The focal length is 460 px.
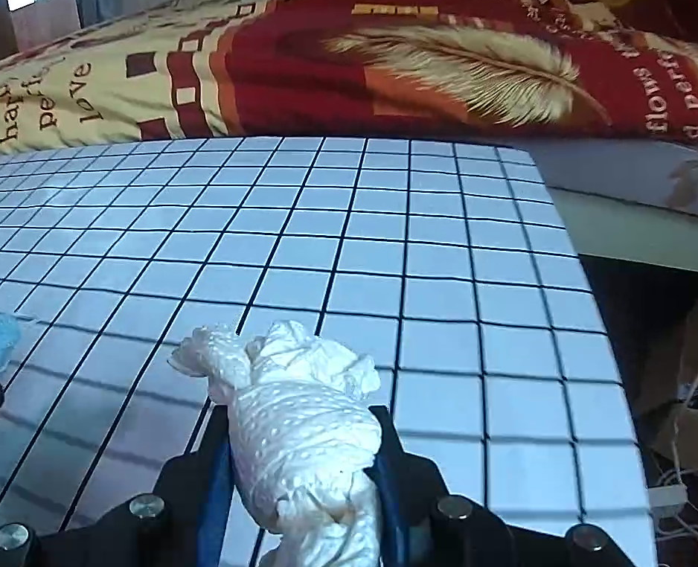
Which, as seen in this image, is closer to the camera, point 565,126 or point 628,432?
point 628,432

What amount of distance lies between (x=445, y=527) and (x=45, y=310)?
0.312 m

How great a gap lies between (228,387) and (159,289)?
20.9cm

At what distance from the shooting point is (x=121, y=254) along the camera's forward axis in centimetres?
32.6

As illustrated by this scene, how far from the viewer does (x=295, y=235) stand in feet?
1.097

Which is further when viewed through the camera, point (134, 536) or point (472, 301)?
point (472, 301)

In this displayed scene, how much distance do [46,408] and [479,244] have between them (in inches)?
11.95

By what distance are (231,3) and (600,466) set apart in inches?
49.37

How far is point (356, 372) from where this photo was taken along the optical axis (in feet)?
0.387

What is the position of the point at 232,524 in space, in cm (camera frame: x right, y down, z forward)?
(-4.7, 10.2, 16.9)

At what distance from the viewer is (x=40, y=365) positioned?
0.236 meters

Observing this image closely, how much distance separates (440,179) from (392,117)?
126mm

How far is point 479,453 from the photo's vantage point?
0.194m

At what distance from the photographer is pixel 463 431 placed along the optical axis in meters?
0.204

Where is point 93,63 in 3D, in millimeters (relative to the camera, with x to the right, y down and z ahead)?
(-350, -318, 519)

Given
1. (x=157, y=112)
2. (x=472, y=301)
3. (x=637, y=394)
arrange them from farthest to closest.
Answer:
(x=637, y=394) → (x=157, y=112) → (x=472, y=301)

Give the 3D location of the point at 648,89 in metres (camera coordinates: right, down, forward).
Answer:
(0.380, -0.241, 0.444)

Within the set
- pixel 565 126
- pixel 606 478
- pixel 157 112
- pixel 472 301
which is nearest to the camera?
pixel 606 478

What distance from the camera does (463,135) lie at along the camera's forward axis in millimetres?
483

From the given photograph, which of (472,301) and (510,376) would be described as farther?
(472,301)

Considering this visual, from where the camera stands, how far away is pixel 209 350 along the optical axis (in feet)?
0.388

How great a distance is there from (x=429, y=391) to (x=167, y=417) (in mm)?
133

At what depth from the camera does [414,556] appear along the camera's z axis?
0.068 m
